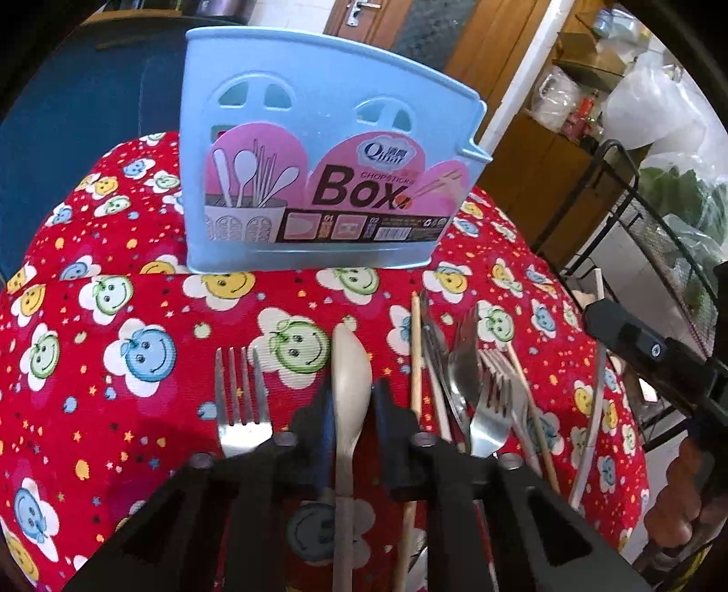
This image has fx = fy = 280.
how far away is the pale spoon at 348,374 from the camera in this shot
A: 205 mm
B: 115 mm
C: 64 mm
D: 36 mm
B
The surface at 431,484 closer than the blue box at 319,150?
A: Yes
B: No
A
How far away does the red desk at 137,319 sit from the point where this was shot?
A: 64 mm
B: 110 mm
B
